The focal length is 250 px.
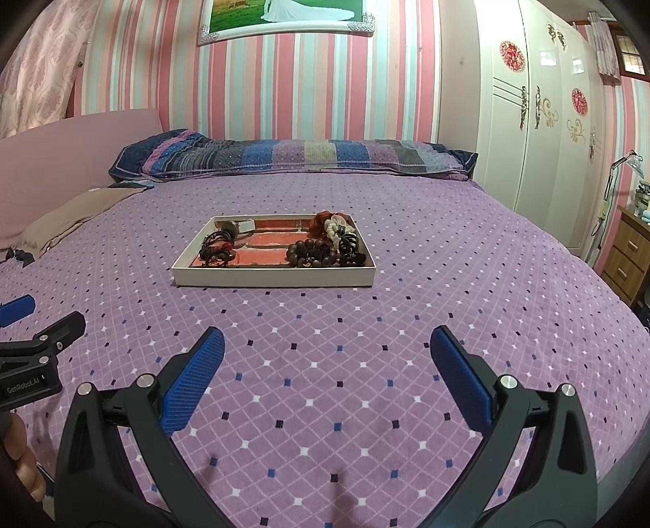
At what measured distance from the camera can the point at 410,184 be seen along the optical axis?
1.029m

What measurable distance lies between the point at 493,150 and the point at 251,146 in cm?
142.8

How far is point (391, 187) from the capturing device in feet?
3.216

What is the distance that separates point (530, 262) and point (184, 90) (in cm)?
237.6

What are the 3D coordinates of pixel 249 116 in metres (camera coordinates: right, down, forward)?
(-0.572, -1.080, 1.631)

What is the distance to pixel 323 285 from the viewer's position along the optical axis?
38.8cm

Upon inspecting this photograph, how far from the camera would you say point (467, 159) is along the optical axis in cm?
121.3

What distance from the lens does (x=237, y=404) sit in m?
0.206

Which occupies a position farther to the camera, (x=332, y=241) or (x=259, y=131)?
(x=259, y=131)

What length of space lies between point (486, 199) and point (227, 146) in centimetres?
149.9

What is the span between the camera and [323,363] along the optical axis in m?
0.260

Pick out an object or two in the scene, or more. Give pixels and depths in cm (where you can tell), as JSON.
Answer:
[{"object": "shallow white tray", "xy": [276, 279], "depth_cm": 37.6}, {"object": "white wardrobe", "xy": [540, 122]}, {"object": "brown bead bracelet", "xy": [311, 253]}, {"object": "black clip", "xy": [350, 247], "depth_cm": 43.6}]

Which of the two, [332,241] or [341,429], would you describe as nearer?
[341,429]

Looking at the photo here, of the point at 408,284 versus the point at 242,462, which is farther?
the point at 408,284

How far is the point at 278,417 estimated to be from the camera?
0.199m

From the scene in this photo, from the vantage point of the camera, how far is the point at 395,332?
303mm

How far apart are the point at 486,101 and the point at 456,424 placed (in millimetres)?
1563

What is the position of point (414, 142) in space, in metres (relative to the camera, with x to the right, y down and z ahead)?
(0.629, -0.805, 1.537)
